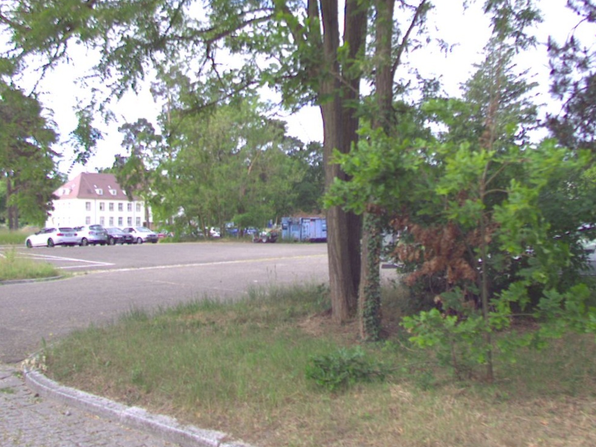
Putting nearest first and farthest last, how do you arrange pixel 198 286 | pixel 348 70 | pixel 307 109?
pixel 348 70, pixel 307 109, pixel 198 286

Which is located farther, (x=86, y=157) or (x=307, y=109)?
(x=307, y=109)

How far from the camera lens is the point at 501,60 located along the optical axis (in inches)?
167

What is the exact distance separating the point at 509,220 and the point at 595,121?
3954 millimetres

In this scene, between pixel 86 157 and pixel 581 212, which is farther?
pixel 581 212

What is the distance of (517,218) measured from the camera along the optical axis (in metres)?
4.16

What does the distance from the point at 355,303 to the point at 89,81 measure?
4.11 metres

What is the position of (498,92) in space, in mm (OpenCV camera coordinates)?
(1383, -880, 4282)

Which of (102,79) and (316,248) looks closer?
(102,79)

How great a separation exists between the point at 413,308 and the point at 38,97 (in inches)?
213

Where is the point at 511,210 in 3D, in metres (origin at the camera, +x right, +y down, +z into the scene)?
(1.45, -0.09, 4.25)

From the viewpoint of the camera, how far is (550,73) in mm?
7235

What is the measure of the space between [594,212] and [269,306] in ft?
15.9

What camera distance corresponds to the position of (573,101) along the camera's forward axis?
741 centimetres

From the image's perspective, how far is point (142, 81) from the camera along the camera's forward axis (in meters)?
5.71

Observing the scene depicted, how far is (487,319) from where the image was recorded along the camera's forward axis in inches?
313

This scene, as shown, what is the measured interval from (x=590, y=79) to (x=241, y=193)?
37.4 meters

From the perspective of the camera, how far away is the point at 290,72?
14.1ft

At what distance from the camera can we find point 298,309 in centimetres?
904

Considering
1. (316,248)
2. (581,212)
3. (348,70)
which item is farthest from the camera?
(316,248)

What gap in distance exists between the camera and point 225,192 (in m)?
40.9

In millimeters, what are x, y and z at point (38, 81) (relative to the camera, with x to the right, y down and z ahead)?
(-3209, -1709, 7384)

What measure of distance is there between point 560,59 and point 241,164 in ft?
118
